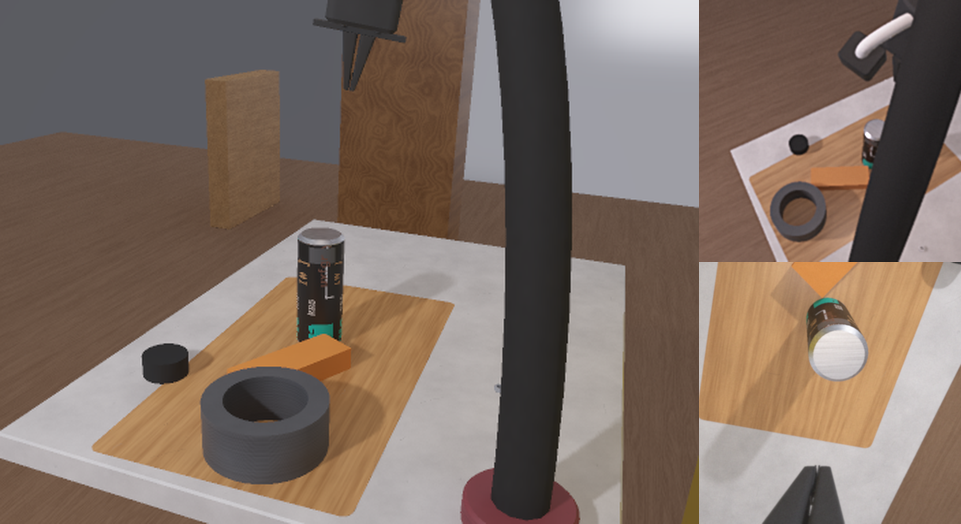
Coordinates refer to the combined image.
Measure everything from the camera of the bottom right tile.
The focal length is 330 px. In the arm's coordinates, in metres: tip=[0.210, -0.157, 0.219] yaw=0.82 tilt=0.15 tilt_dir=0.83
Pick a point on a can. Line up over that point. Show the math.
Can: at (834, 341)
Where the gripper would land: (806, 314)
Gap right in the picture ≈ 0.021 m
Gap up in the picture ≈ 0.006 m (measured in the arm's xy plane; from this camera angle, the point appears below the landing spot)
Picture right, in the arm's axes = (cos(yaw), sin(yaw)) = (cos(0.82), sin(0.82)) = (0.682, 0.731)
Picture up, in the arm's axes = (-sin(yaw), cos(yaw)) = (-0.731, 0.682)
Move = gap right * picture right + gap up * picture up = 0.021 * (0.682, 0.731) + 0.006 * (-0.731, 0.682) = (0.010, 0.019) m
Target = tip + move = (0.210, -0.157) + (0.010, 0.019) = (0.220, -0.138) m
Length of the move = sqrt(0.010^2 + 0.019^2) = 0.021 m
Lined up before moving (within 0.02 m)? 0.021 >= 0.02, so no
